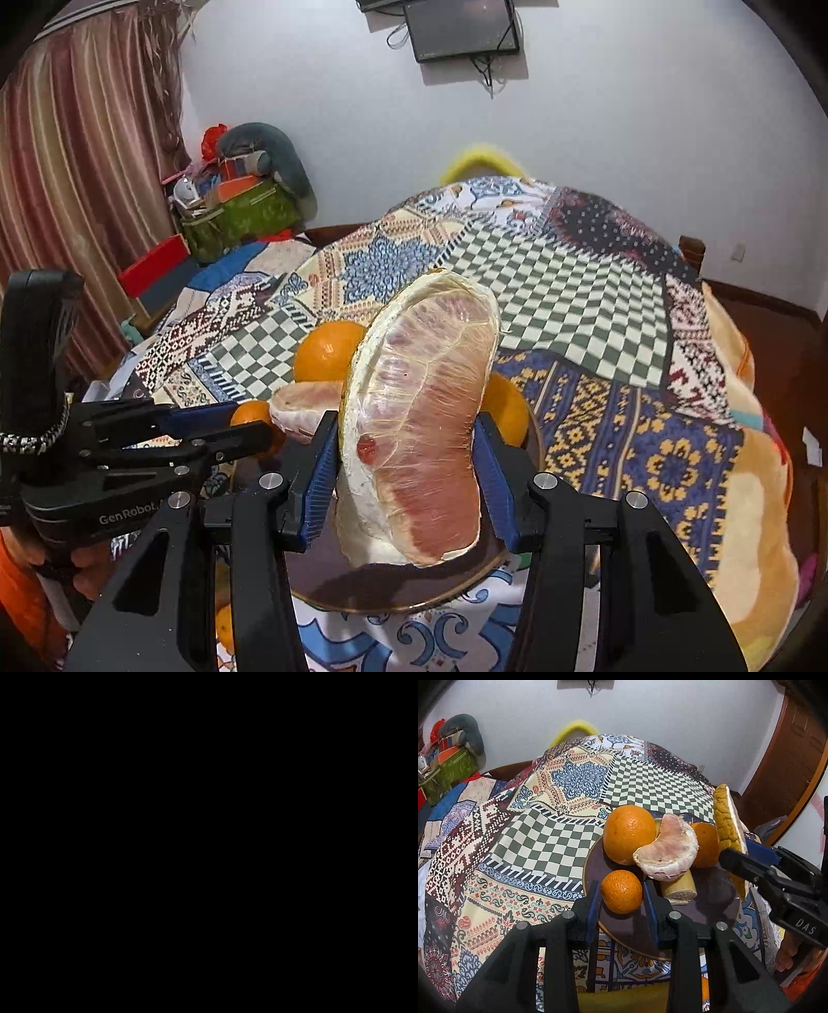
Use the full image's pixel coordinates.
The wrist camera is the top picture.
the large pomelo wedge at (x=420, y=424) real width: 4.7 centimeters.
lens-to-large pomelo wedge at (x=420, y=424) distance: 10.4 centimeters.
